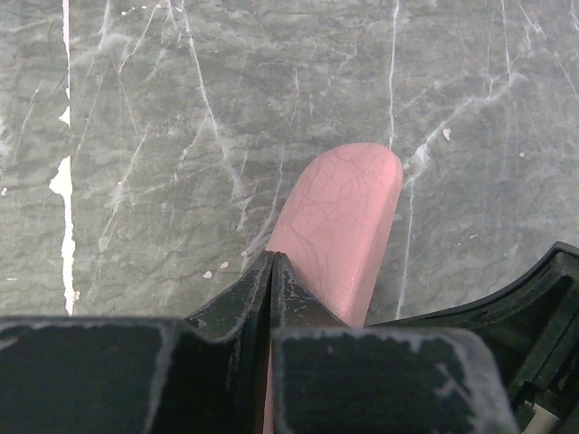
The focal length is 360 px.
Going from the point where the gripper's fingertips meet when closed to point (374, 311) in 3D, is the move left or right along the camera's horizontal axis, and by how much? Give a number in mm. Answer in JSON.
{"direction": "right", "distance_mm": 53}

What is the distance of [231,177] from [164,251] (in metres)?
0.058

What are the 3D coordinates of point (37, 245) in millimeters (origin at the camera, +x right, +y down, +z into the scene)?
(-127, 13, 178)

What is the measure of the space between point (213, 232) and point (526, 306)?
15.5 centimetres

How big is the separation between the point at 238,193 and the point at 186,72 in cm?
8.3

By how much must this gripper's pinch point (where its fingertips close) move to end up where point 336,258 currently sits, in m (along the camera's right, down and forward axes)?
(0.019, -0.002, 0.000)

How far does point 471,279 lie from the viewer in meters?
0.254

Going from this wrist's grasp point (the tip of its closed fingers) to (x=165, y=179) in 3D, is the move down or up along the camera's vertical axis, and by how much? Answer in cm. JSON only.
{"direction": "up", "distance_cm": 4.2}

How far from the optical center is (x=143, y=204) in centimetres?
19.7

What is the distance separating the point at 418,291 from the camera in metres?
0.239

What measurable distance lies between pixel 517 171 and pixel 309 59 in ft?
0.636

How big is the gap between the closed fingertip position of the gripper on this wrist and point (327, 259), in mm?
16

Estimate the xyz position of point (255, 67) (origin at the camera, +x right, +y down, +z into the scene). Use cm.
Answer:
(-2.2, -10.1, 23.6)

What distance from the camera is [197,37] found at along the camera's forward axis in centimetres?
22.7

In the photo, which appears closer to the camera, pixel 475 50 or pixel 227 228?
pixel 227 228

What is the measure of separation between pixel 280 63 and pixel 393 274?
6.38 inches

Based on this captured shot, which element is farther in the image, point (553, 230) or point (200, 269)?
point (553, 230)

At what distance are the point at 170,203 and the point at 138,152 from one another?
0.035m

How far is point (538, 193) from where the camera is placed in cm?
29.3

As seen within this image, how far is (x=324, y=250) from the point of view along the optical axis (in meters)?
0.153

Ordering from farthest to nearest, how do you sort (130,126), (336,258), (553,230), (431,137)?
(553,230)
(431,137)
(130,126)
(336,258)

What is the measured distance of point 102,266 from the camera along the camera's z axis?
18.5 centimetres

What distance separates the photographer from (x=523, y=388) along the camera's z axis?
0.435 ft

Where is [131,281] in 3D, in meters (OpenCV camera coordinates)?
(-0.083, 0.033, 0.188)

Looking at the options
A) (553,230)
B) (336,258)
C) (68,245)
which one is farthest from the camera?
(553,230)

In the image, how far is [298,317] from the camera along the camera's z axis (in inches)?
3.24

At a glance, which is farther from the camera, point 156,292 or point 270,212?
point 270,212
